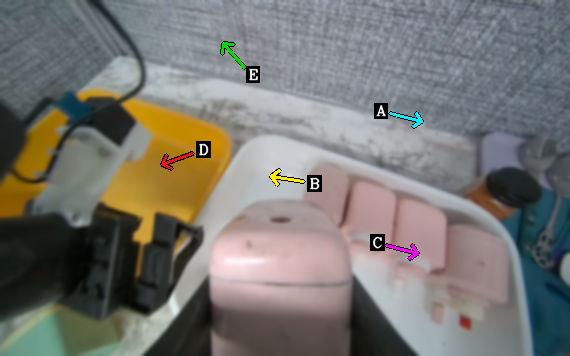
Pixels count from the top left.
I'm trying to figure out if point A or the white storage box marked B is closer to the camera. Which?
It looks like the white storage box marked B is nearer.
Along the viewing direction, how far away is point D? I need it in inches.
Roughly 15.1 inches.
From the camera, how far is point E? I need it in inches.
It's roughly 19.1 inches from the lens.
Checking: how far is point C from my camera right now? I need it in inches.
The camera is 8.6 inches from point C.
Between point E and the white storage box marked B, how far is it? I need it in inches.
I get 13.8 inches.
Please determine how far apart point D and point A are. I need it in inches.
Straight line: 20.9 inches.
